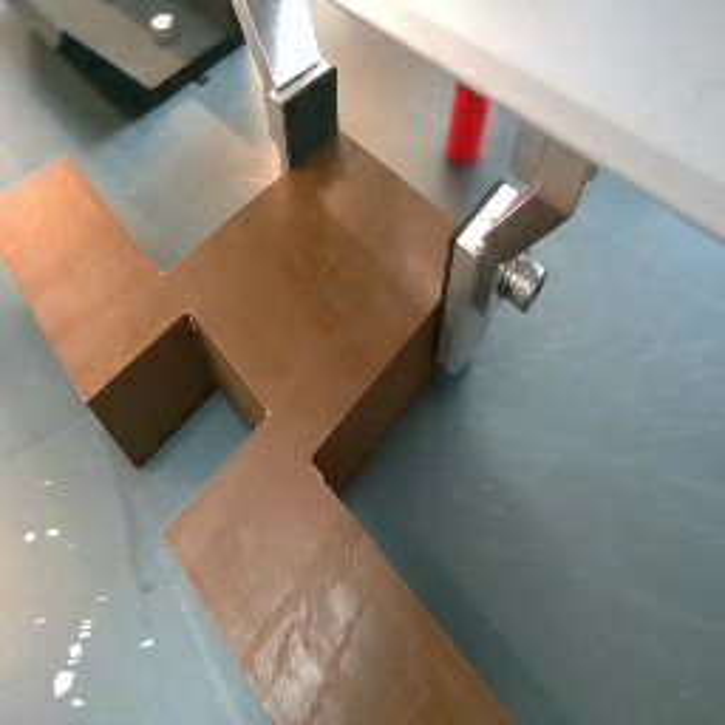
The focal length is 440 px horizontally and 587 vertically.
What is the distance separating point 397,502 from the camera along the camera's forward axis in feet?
0.42

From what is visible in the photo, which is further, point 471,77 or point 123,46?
point 123,46

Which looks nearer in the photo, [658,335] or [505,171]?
[658,335]

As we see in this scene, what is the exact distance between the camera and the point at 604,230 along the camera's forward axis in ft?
0.57

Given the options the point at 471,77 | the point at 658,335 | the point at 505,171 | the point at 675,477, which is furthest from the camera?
the point at 505,171

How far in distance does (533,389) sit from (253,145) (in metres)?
0.14

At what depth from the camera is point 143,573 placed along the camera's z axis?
0.12 metres

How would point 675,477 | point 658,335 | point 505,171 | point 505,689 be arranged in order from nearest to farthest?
1. point 505,689
2. point 675,477
3. point 658,335
4. point 505,171

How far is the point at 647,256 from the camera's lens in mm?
168

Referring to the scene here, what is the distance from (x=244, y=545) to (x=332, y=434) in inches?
1.14

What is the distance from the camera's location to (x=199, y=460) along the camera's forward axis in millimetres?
133

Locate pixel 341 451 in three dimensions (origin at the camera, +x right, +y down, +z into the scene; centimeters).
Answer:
(-0.4, 1.9, 12.1)

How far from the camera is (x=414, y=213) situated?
14.4 cm

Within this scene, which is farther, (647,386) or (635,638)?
(647,386)

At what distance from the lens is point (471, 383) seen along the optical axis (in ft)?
0.47

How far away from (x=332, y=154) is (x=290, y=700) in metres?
0.13

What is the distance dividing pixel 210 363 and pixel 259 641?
0.07m

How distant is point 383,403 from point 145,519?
0.07 metres

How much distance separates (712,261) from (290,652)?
0.18 metres

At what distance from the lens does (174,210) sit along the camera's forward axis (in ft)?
0.58

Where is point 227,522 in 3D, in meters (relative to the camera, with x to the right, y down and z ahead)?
(-0.029, 0.028, 0.100)

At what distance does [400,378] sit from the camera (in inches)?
5.19

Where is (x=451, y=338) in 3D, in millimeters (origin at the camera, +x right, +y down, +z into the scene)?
(29, -5, 133)
